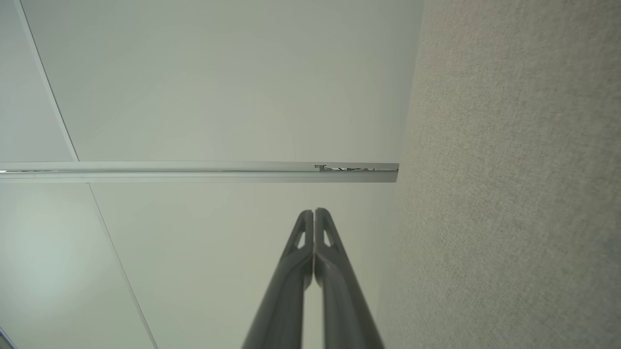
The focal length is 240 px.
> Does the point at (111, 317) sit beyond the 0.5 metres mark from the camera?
yep
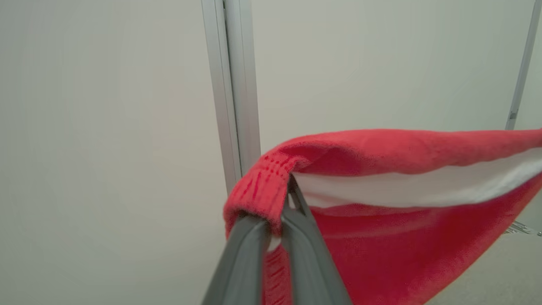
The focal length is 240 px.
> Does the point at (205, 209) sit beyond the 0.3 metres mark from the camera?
yep
